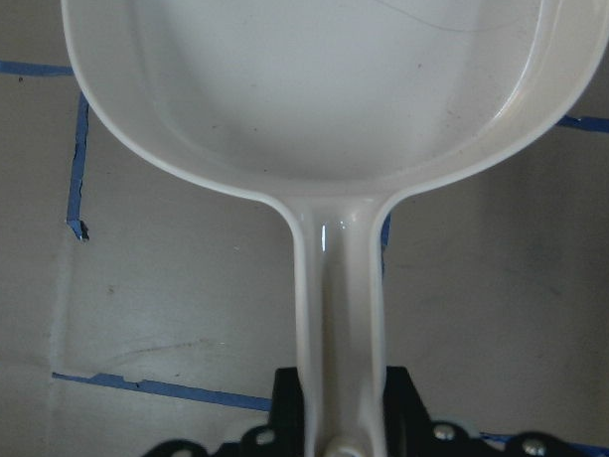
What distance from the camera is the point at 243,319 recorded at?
352 mm

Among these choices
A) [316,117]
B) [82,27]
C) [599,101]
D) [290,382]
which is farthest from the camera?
[599,101]

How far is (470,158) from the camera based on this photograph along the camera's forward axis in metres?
0.189

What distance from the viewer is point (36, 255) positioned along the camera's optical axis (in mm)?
363

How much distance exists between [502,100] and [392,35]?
64 mm

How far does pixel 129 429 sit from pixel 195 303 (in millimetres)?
114

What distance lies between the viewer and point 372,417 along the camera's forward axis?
0.501 feet

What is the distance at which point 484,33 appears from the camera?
0.226 m

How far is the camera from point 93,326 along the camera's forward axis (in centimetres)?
36.2

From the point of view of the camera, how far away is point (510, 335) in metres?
0.333

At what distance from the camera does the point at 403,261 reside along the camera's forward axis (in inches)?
13.33

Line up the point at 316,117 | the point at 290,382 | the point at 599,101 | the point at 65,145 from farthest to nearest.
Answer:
1. the point at 65,145
2. the point at 599,101
3. the point at 316,117
4. the point at 290,382

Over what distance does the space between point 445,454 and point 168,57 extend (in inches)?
8.39

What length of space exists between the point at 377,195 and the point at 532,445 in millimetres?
98

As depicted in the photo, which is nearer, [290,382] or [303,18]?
[290,382]

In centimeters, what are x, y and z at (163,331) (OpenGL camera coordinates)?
(-10.9, -8.0, -35.7)

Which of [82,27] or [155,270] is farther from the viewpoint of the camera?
[155,270]

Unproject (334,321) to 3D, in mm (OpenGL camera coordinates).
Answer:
(11, -33, -165)

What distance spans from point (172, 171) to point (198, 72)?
0.079 metres

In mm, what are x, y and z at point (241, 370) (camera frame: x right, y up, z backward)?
(-48, -108, -353)

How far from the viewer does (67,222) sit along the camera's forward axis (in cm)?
35.9

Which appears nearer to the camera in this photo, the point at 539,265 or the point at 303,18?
the point at 303,18

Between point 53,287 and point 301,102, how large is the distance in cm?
25.9
